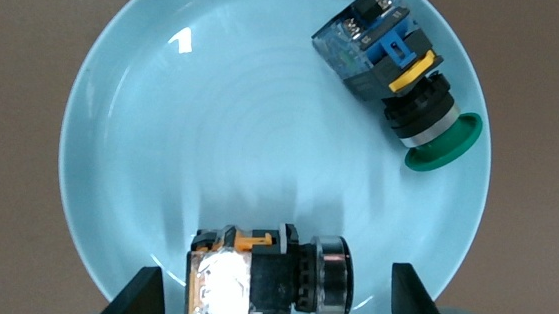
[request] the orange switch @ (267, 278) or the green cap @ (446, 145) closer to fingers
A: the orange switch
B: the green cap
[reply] A
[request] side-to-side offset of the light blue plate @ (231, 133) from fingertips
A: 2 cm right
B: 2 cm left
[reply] B
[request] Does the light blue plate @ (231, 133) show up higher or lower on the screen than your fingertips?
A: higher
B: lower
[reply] A
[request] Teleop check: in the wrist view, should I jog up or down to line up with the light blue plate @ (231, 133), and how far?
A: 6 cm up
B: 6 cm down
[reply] A
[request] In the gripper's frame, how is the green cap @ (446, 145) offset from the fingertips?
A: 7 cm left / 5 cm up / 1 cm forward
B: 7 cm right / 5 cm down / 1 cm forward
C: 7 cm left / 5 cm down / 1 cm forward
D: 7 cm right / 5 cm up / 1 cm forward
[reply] D
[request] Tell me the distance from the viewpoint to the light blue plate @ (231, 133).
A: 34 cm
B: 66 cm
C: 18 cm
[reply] C
